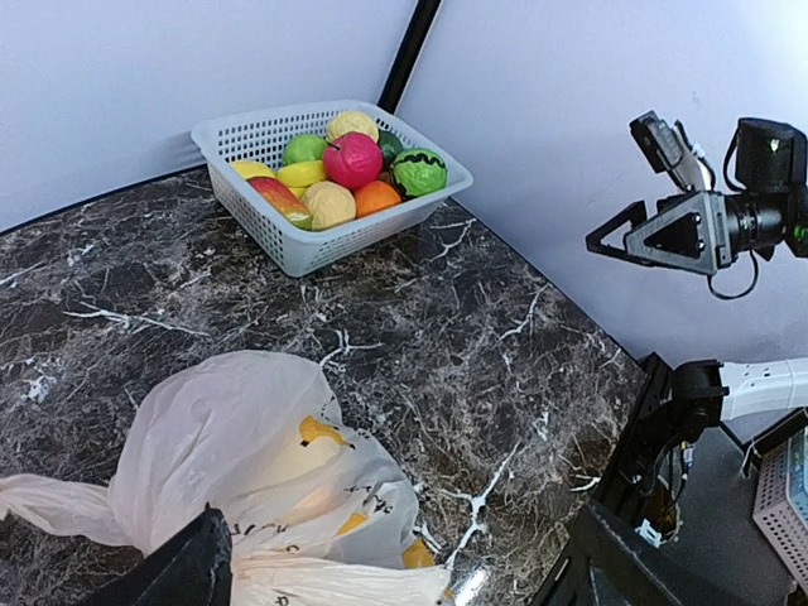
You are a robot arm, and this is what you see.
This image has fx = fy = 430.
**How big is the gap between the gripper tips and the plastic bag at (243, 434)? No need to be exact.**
About 0.16 m.

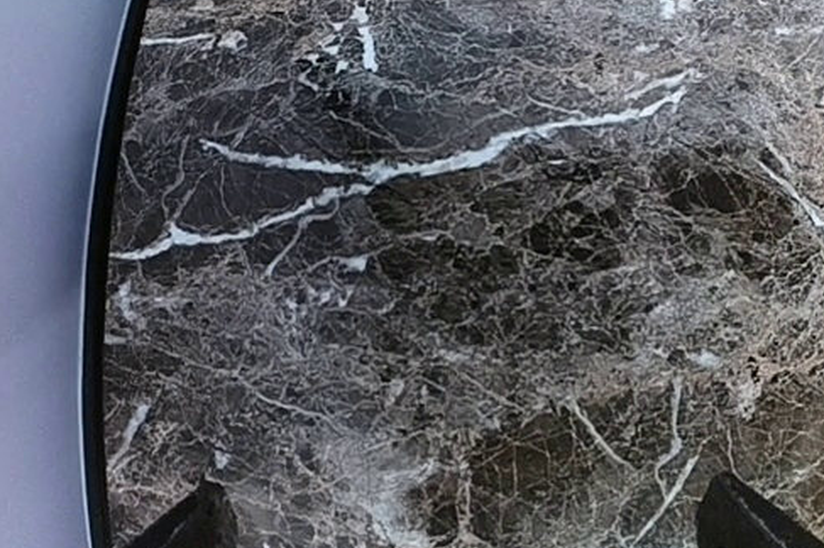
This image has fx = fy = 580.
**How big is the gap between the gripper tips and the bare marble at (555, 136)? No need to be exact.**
About 0.18 m.

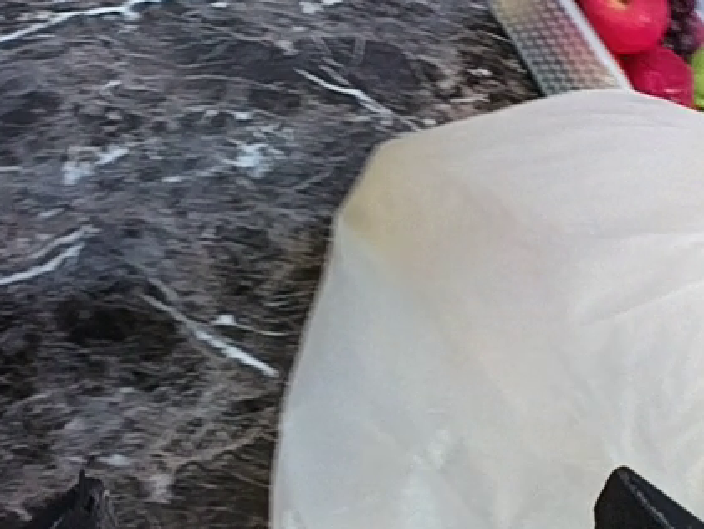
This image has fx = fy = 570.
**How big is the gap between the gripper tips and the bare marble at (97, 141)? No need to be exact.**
About 0.30 m.

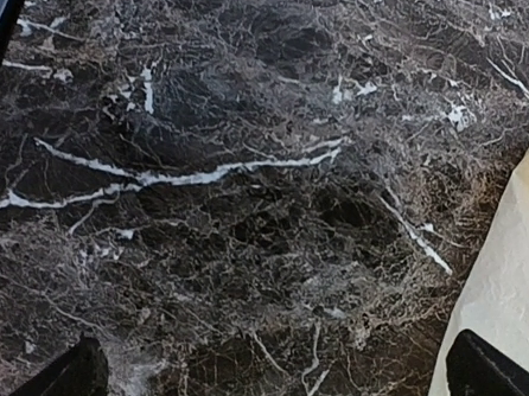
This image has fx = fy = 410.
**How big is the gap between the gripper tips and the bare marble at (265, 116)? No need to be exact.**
About 0.23 m.

